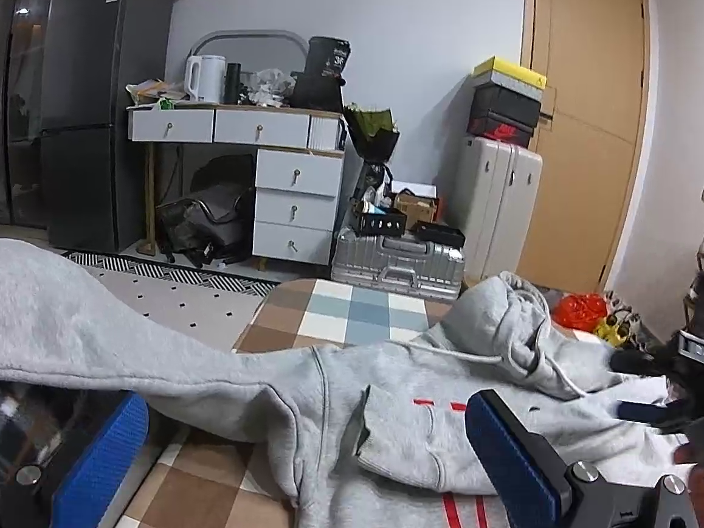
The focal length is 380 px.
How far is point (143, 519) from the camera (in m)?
0.22
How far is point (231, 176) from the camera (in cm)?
169.8
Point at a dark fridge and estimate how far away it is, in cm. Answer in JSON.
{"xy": [108, 27], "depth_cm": 112.3}
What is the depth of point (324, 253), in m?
1.52
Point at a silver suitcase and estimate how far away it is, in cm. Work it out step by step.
Pixel: (405, 266)
Edges: (335, 251), (462, 276)
Size in the image = √((462 - 335)² + (276 - 251)²) = 129 px
Real size ≈ 45.3 cm
Distance = focal length × real size / size in the image = 380 × 45.3 / 129 = 133.4 cm
